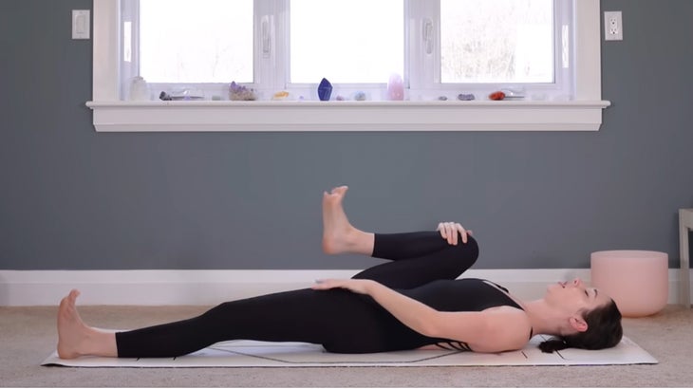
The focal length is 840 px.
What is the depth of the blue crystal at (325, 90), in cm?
352.7
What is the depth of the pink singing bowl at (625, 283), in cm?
317.4
